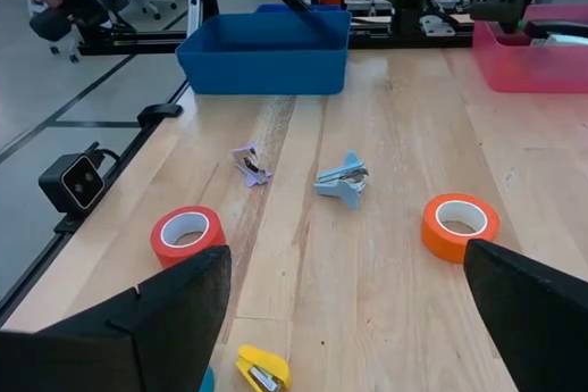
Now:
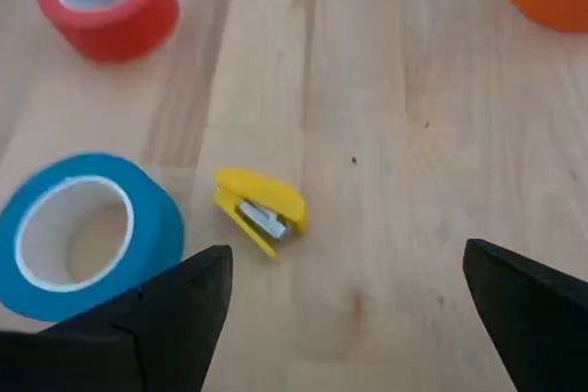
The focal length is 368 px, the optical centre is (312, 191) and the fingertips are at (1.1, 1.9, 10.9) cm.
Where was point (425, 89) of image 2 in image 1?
[369, 297]
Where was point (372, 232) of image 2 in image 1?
[331, 390]
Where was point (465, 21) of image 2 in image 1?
[395, 253]
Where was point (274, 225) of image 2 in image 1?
[270, 383]
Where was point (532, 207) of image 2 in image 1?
[433, 376]
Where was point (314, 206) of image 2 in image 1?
[296, 372]
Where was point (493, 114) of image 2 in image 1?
[409, 313]
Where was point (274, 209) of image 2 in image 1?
[270, 372]
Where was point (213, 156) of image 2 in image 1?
[238, 337]
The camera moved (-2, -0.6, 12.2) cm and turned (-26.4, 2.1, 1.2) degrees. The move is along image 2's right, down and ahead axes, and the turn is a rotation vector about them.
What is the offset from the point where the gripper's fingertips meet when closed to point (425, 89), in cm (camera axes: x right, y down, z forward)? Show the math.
In image 1: (369, 297)
Lens distortion: small
With the camera's turn undone = (369, 297) rotated by (26.4, -2.1, -1.2) degrees = (354, 123)
Parallax in x = 354 − 425 = -71 px
Pixels from centre = 354 − 312 = 42 px
Depth = (focal length × move right − pixels from centre × move ahead) / parallax = (368 × (-2) − 42 × 12.2) / (-71) = (-736 − 512.4) / (-71) = -1248.4 / (-71) = 17.6 cm
Right of the camera = (x − centre x) × depth / focal length = (425 − 312) × 17.6 / 368 = 5.4 cm
Down from the camera = (y − centre y) × depth / focal length = (89 − 191) × 17.6 / 368 = -4.9 cm
From the fingertips = (right, down, depth) − fingertips = (5.4, -4.9, 17.6) − (1.1, 1.9, 10.9) = (4.3, -6.8, 6.7) cm
Would closing now pinch that exact spot? no
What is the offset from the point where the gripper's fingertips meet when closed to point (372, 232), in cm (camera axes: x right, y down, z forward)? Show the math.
In image 1: (331, 390)
Lens distortion: small
With the camera's turn undone = (331, 390) rotated by (26.4, -2.1, -1.2) degrees = (318, 204)
Parallax in x = 318 − 372 = -54 px
Pixels from centre = 318 − 312 = 6 px
Depth = (focal length × move right − pixels from centre × move ahead) / parallax = (368 × (-2) − 6 × 12.2) / (-54) = (-736 − 73.2) / (-54) = -809.2 / (-54) = 15.0 cm
Right of the camera = (x − centre x) × depth / focal length = (372 − 312) × 15.0 / 368 = 2.4 cm
Down from the camera = (y − centre y) × depth / focal length = (232 − 191) × 15.0 / 368 = 1.7 cm
From the fingertips = (right, down, depth) − fingertips = (2.4, 1.7, 15.0) − (1.1, 1.9, 10.9) = (1.3, -0.2, 4.1) cm
Would closing now pinch that exact spot? no
